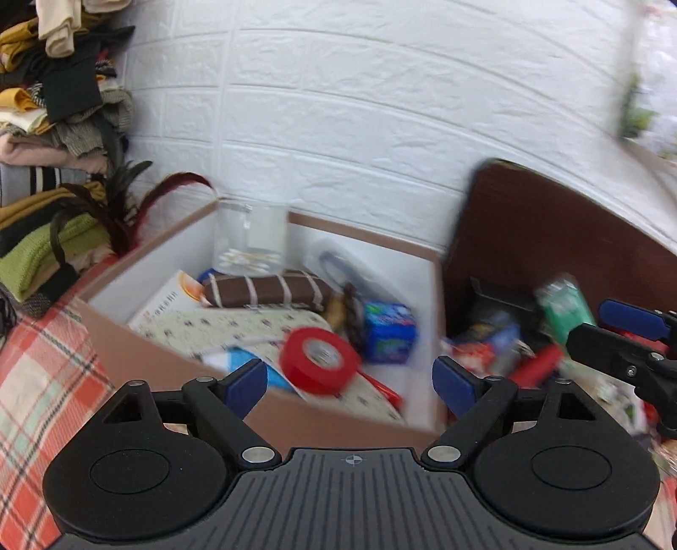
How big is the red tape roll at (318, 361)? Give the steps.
Physical span ≈ 6.6 cm
Edge pixels: (285, 344), (350, 379)
Span in pixels = sqrt((350 - 285)^2 + (379 - 344)^2) = 74 px
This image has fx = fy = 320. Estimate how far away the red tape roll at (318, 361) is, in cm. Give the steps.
Depth = focal length * physical span / span in pixels = 320 * 6.6 / 74 = 28.5 cm
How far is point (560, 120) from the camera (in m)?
0.274
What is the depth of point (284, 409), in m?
0.185
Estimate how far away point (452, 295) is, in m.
0.407
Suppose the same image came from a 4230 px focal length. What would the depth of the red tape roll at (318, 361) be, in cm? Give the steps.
Depth = focal length * physical span / span in pixels = 4230 * 6.6 / 74 = 377.3 cm
